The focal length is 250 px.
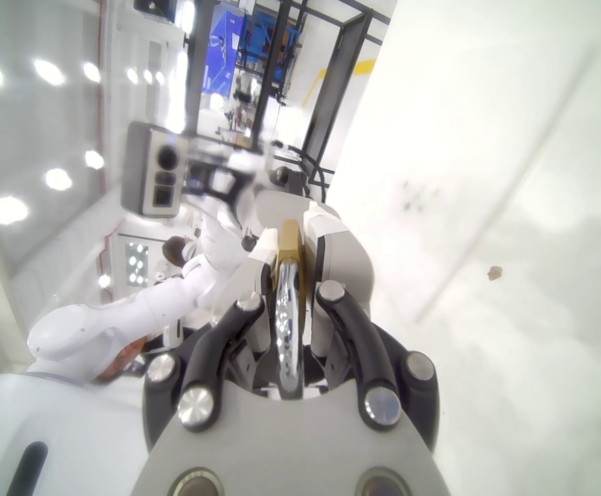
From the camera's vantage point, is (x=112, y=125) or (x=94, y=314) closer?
(x=94, y=314)

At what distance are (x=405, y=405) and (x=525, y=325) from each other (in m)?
0.194

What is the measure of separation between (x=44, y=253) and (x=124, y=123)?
2.575 m

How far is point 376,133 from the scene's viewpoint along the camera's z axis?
0.421m

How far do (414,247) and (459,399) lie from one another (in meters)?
0.167

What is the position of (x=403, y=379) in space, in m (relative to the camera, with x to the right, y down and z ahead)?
(0.030, 0.038, 0.070)

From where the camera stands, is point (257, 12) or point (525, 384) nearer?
point (525, 384)

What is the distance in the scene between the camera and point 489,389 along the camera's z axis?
0.205 meters

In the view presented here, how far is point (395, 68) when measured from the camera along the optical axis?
393 millimetres

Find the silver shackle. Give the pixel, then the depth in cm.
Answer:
(286, 313), 9.0 cm

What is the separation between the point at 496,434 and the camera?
7.57 inches

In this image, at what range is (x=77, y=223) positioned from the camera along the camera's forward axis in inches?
150.06

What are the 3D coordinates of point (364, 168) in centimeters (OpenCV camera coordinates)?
(11.7, -14.5, 44.7)

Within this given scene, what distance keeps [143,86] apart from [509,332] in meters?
6.105

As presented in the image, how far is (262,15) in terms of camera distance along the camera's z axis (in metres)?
3.318

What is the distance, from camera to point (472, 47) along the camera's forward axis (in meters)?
0.256

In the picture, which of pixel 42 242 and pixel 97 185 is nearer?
pixel 42 242

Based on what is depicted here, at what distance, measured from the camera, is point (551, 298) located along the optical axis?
0.174 m
